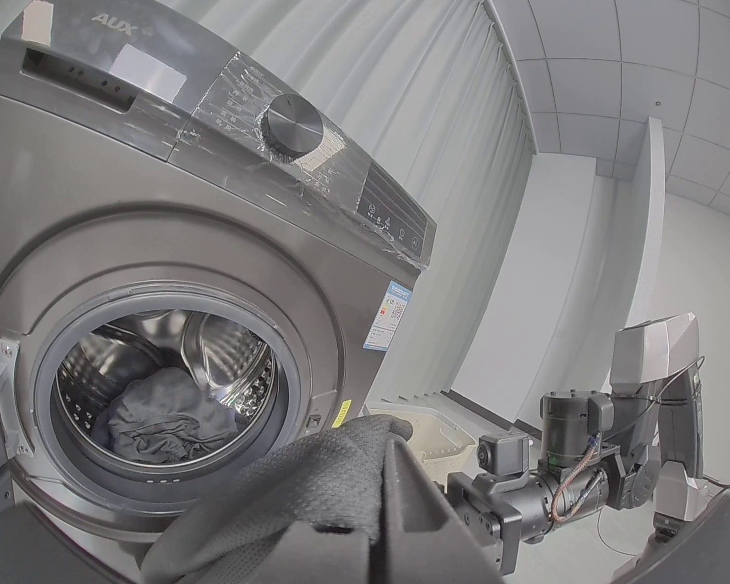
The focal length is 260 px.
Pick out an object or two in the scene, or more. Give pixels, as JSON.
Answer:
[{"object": "cloth", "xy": [291, 493]}]

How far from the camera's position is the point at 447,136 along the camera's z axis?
4.062 feet

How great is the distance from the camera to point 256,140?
0.193 metres

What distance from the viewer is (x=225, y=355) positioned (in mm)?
554

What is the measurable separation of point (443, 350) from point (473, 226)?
3.206 feet

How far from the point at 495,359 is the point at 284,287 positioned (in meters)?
2.391

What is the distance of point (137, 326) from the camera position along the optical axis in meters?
0.386

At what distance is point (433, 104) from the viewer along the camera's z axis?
1.098 m

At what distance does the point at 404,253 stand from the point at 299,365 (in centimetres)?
21.4

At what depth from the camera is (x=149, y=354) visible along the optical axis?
0.408m

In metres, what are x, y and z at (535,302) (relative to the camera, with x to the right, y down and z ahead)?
(1.595, 0.085, 2.095)

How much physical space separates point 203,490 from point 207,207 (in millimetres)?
389

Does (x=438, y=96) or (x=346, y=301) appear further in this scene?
(x=438, y=96)

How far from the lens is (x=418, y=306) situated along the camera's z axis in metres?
1.502

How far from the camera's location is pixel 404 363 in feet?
5.301

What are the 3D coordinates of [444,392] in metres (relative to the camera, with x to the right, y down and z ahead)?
(0.778, 0.989, 2.320)

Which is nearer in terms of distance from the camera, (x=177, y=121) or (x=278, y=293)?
(x=177, y=121)

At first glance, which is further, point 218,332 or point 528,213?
point 528,213
